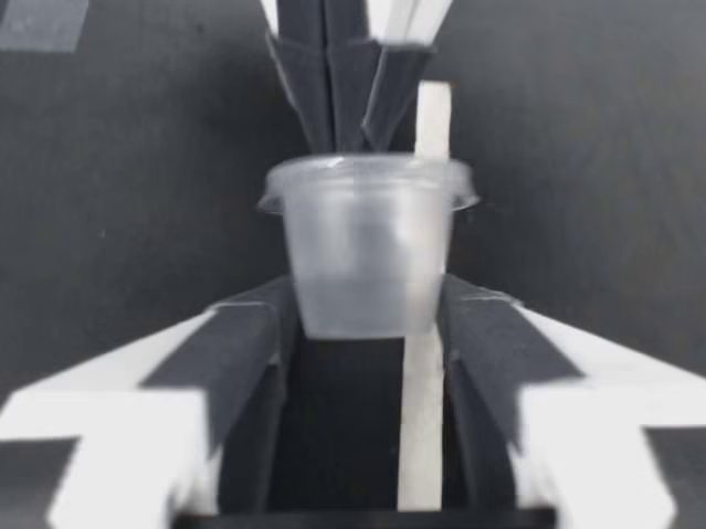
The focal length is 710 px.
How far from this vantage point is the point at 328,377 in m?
0.161

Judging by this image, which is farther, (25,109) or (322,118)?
(25,109)

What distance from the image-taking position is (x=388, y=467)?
6.03 inches

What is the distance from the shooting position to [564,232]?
0.569ft

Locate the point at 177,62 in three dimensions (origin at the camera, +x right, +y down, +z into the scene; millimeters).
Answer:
(-48, -55, 193)

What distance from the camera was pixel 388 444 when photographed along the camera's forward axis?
0.509 feet

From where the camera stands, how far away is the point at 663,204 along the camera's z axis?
17.6cm

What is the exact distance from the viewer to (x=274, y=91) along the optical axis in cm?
18.9

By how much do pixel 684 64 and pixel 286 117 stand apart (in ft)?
0.364

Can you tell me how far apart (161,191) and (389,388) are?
0.247 feet

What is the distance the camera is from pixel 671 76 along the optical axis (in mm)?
191

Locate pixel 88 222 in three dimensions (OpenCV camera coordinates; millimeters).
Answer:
(-65, -10, 175)

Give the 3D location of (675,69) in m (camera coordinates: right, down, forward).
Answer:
(0.089, -0.054, 0.192)

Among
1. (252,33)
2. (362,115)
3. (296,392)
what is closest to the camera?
(362,115)

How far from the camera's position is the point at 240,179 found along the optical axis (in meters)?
0.180

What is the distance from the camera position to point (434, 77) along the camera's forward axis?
0.191 meters

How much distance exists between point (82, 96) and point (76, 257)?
0.153ft

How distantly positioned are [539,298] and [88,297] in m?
0.107

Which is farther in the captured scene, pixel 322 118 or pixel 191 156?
pixel 191 156

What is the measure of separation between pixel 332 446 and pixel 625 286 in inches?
3.14

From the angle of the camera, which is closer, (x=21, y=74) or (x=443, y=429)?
(x=443, y=429)

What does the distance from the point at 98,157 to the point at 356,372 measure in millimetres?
87

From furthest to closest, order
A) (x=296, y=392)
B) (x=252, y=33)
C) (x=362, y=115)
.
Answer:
(x=252, y=33)
(x=296, y=392)
(x=362, y=115)
